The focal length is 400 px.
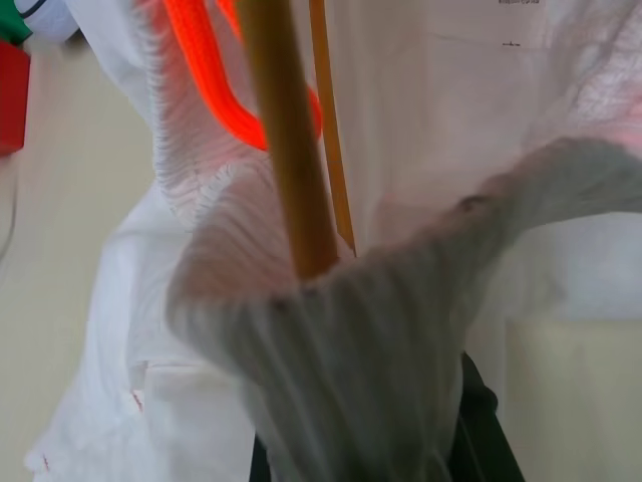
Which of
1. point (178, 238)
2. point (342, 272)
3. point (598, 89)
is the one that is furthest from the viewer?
point (178, 238)

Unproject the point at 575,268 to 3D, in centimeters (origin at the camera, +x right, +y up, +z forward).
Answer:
(7.8, -0.8, 11.8)

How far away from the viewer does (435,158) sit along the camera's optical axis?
140mm

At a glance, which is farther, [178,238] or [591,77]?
[178,238]

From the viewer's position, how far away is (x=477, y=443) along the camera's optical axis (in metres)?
0.06

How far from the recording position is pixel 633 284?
0.12 meters

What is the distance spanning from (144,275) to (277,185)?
14.0 centimetres

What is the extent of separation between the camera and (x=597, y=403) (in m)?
0.13

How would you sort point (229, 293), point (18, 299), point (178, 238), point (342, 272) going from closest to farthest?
point (342, 272) → point (229, 293) → point (178, 238) → point (18, 299)

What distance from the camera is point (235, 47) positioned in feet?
0.32

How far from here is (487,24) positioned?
0.440 feet

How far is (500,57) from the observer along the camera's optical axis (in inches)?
5.23

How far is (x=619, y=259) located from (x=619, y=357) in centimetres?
3.4

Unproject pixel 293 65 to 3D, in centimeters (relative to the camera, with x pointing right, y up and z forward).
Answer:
(-0.4, 2.8, 6.2)

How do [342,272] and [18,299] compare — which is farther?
[18,299]

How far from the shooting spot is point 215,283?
0.08 m

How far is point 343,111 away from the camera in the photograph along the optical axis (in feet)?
0.48

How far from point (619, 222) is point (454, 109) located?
62 millimetres

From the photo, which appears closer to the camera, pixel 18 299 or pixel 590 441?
pixel 590 441

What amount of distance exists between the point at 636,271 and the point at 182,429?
0.17 m

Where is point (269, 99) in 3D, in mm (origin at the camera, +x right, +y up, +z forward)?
(-8, 23, 62)

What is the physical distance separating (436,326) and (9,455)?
0.38m

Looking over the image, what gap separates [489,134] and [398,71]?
41 mm
